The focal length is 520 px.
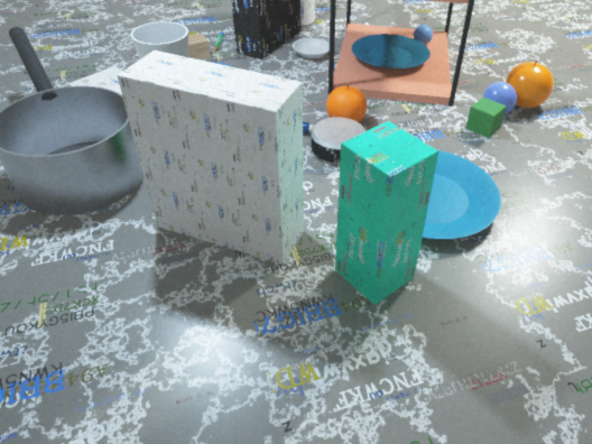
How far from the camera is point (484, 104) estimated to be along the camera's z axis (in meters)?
0.818

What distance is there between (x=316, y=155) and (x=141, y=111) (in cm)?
29.4

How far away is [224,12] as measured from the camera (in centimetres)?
120.5

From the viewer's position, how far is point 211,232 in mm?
649

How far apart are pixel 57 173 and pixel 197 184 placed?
18.6 centimetres

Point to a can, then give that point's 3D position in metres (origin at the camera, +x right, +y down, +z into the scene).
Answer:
(332, 137), at (0.055, -0.126, 0.769)

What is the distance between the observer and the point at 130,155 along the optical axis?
71.5cm

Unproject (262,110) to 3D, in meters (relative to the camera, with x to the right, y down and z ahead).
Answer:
(-0.031, -0.106, 0.493)

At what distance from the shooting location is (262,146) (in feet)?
1.716

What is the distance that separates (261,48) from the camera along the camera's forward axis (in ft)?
3.336

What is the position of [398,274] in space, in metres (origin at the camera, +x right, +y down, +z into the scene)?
(0.116, 0.058, 0.580)

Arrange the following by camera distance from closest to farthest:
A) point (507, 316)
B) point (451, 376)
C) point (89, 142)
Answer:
1. point (451, 376)
2. point (507, 316)
3. point (89, 142)

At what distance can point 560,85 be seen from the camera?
37.44 inches

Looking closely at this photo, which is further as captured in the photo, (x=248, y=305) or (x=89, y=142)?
(x=89, y=142)

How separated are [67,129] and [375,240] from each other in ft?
1.705

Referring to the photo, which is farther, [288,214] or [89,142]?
[89,142]

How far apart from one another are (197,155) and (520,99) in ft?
1.935

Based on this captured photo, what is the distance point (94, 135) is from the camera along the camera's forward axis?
0.814m
